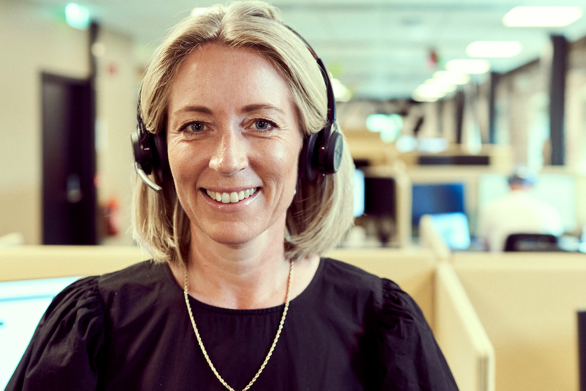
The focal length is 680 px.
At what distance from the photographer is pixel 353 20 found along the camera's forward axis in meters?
7.33

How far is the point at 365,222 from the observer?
5.02 meters

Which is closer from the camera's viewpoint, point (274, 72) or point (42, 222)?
point (274, 72)

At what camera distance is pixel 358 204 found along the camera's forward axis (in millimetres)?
4854

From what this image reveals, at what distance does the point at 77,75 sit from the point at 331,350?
253 inches

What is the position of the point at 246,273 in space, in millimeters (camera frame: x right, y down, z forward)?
(-68, 113, 988)

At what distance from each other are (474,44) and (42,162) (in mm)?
5832

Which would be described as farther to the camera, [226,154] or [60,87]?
[60,87]

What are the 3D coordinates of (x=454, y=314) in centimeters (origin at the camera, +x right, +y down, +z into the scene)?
(33, 24, 140)

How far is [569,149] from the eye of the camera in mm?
9394

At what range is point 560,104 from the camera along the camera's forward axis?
8014 mm

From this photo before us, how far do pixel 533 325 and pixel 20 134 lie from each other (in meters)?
4.89

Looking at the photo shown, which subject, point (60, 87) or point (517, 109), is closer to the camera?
point (60, 87)

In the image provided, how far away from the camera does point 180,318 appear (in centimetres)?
95

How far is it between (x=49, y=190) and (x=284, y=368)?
19.5 ft

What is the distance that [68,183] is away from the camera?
22.6 feet

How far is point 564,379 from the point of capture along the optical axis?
1.71 m

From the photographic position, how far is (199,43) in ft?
3.10

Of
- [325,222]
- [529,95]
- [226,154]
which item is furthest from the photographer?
[529,95]

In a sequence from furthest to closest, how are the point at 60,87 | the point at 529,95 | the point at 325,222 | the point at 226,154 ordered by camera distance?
1. the point at 529,95
2. the point at 60,87
3. the point at 325,222
4. the point at 226,154

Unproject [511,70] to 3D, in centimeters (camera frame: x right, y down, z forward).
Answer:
(398, -229, 1275)

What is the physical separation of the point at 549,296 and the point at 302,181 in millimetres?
855

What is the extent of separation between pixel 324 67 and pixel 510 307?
0.92 metres
